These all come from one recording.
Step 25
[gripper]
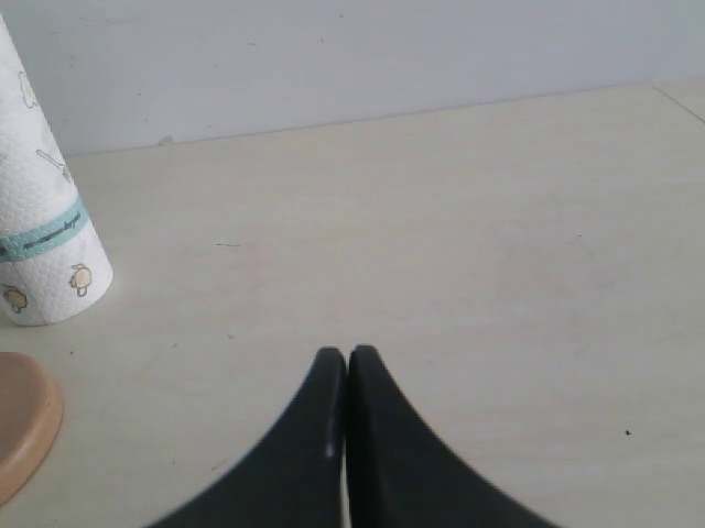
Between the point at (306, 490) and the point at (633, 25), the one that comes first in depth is the point at (306, 490).
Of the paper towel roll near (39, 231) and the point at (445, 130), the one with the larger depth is the point at (445, 130).
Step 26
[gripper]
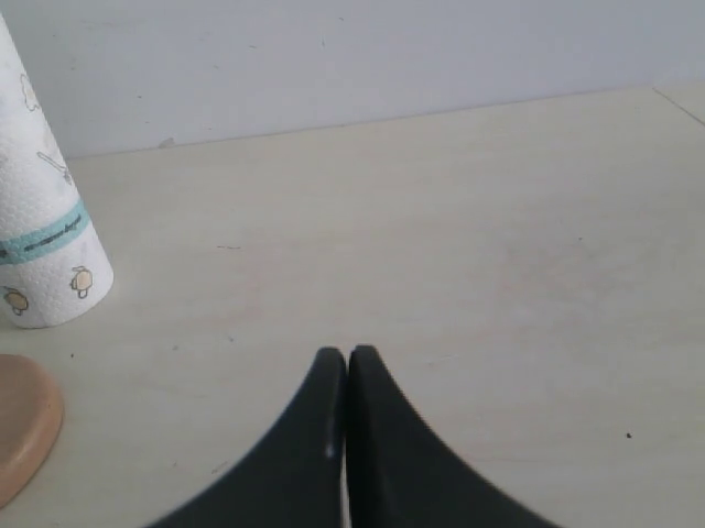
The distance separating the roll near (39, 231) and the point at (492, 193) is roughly 15 inches.
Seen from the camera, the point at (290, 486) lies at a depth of 3 inches.
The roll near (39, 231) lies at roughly 15 inches from the camera.
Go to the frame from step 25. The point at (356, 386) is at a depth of 4 inches.
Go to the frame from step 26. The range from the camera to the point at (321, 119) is 26 inches.
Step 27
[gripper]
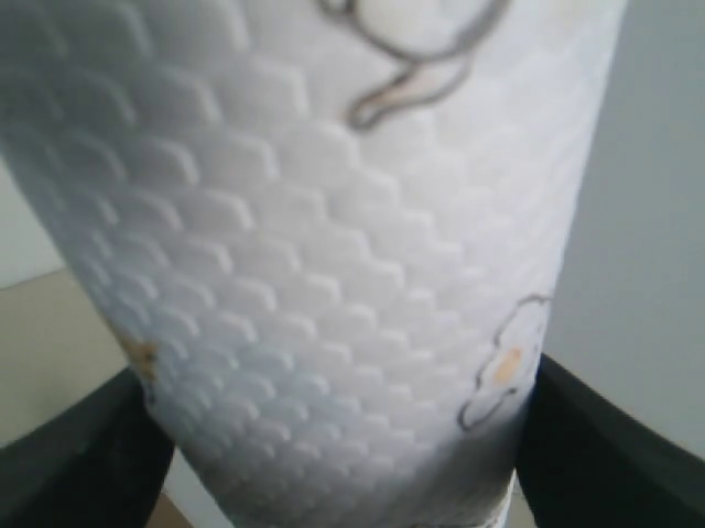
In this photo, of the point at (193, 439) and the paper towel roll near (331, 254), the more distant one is the point at (193, 439).
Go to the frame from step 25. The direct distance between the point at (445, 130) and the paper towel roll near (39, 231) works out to 17 inches.
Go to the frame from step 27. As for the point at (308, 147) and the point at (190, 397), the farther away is the point at (190, 397).
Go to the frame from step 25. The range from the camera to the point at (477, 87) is 26 inches.
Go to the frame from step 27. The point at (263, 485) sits 3 inches from the camera.
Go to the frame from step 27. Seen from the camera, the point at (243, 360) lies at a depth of 3 inches.
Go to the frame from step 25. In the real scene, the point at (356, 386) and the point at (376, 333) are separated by 11 inches, point to point.
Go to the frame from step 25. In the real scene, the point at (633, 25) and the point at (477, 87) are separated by 7 inches, point to point.
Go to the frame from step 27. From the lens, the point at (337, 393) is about 3 inches away.
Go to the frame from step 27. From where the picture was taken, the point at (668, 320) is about 18 inches away.
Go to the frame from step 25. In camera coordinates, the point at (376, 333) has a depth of 14 inches.
